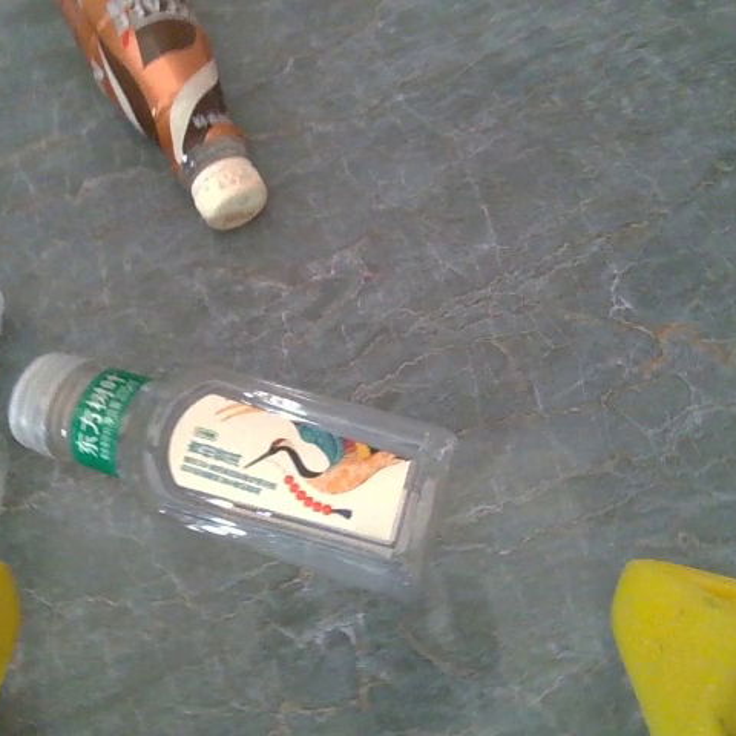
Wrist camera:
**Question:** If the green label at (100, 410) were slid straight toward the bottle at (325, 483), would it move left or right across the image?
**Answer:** right

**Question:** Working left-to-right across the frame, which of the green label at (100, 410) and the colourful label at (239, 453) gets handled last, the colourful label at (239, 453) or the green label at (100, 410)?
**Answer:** the colourful label

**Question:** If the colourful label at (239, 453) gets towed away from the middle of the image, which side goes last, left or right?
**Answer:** right

